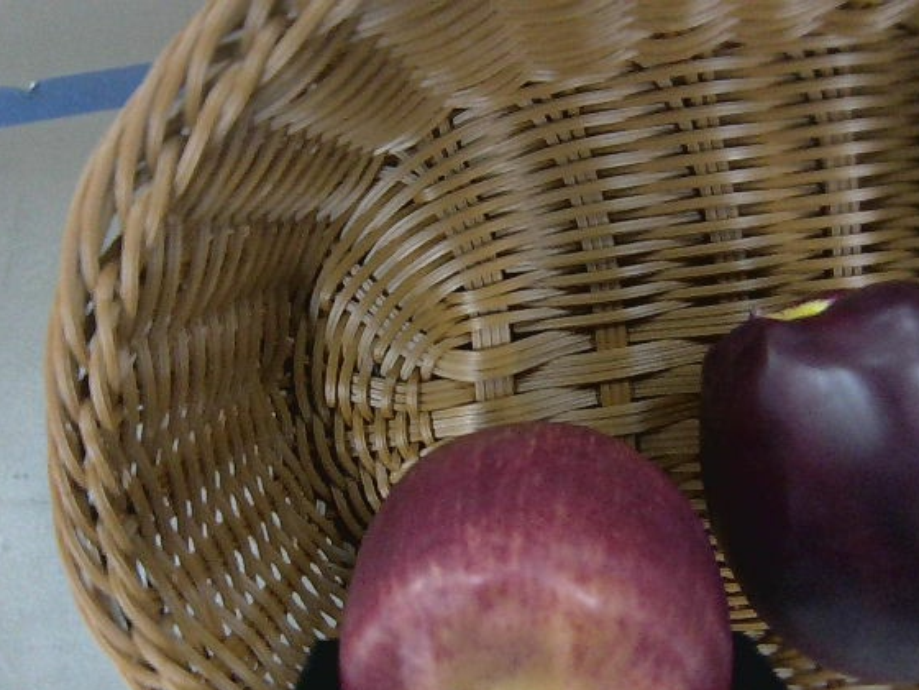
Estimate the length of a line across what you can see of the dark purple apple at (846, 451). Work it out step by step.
Actual size ≈ 8.5 cm
Endpoints: (846, 291), (846, 672)
Apparent size = 672 - 291 = 381 px
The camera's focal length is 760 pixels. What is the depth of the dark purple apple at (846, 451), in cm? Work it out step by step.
Distance from the camera = focal length × actual size / apparent size = 760 × 8.5 / 381 = 17.0 cm
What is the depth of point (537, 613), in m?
0.117
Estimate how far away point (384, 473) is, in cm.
22.3
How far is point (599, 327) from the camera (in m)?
0.212
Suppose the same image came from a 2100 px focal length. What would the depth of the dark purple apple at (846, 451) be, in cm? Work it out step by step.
Distance from the camera = focal length × actual size / apparent size = 2100 × 8.5 / 381 = 46.9 cm
